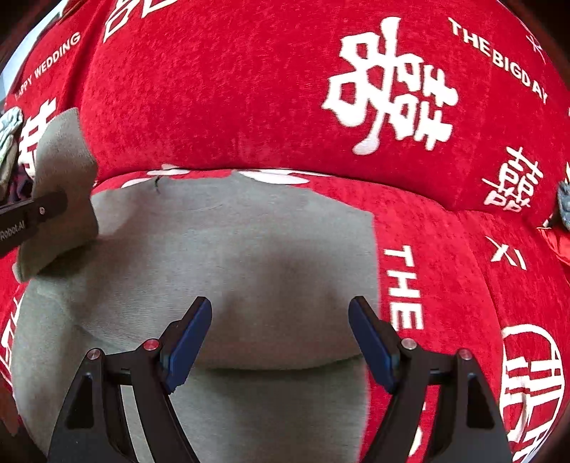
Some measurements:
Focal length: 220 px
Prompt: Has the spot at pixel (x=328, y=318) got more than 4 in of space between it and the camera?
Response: Yes

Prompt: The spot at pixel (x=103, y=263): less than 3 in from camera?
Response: No

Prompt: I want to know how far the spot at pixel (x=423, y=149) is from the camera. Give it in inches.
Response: It's 9.2 in away.

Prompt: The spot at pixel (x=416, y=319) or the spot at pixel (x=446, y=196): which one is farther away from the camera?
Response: The spot at pixel (x=446, y=196), I'd say.

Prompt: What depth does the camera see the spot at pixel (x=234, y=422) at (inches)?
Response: 4.0 in.

